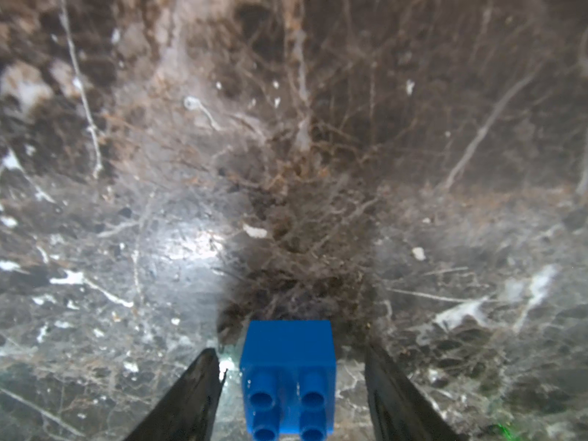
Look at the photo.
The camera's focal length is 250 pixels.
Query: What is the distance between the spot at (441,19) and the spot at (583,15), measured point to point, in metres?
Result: 0.036
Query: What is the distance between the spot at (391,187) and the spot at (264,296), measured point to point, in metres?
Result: 0.058
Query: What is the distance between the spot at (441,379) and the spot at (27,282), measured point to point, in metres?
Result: 0.171
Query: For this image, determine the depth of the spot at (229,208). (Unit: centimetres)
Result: 8.3
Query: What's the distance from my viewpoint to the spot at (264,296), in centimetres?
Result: 9.4
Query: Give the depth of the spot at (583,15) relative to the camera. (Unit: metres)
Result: 0.063
